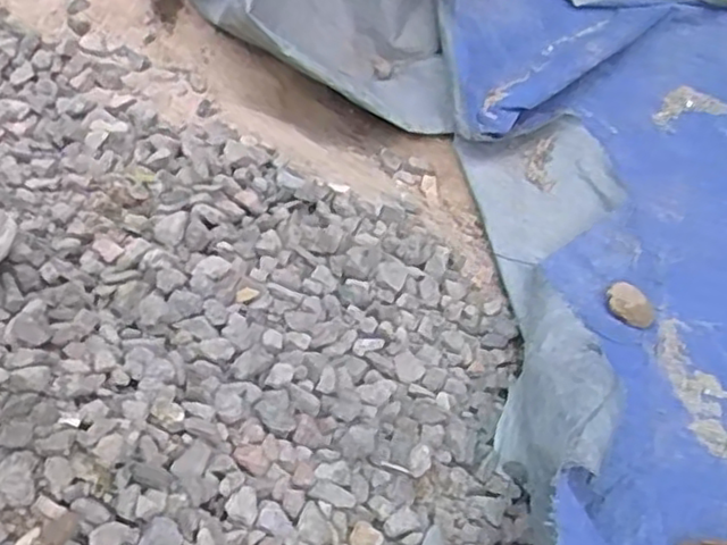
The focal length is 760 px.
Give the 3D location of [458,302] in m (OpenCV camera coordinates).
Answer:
(0.120, 0.038, 0.964)

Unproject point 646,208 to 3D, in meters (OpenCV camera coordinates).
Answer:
(0.408, -0.092, 1.100)

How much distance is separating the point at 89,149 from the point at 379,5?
1.742 feet

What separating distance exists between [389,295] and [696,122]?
0.65 m

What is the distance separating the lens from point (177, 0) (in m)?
1.18

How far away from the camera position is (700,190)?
1138 millimetres

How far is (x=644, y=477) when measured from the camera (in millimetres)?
842

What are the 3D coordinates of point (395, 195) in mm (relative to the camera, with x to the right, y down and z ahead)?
(45, -107, 1062)

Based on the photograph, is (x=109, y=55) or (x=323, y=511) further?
(x=109, y=55)

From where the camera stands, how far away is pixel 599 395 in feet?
2.52

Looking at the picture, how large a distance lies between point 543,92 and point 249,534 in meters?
0.82

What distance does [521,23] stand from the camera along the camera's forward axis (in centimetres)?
127.7

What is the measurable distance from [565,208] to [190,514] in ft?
2.25

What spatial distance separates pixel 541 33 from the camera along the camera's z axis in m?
1.29

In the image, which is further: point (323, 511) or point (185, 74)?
point (185, 74)

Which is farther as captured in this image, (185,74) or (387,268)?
(185,74)

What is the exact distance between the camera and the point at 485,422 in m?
0.87

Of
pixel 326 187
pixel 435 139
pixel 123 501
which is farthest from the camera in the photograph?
pixel 435 139

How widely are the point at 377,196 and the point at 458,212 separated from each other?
0.413 ft

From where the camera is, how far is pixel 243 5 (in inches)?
41.36

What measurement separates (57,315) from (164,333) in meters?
0.10

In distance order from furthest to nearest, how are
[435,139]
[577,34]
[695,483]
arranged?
1. [577,34]
2. [435,139]
3. [695,483]

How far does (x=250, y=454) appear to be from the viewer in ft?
2.39
